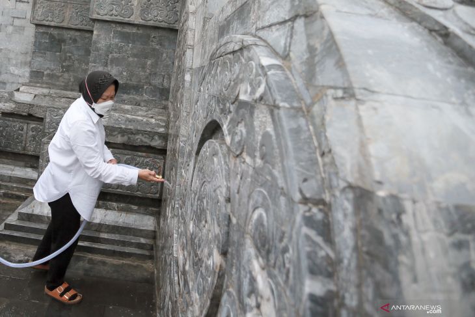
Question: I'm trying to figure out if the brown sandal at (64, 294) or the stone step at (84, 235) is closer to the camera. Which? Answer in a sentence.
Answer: Looking at the brown sandal at (64, 294) and the stone step at (84, 235), what sits nearer the lens is the brown sandal.

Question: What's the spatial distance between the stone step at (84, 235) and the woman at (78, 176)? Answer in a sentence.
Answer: The estimated distance from the woman at (78, 176) to the stone step at (84, 235) is 95 cm.

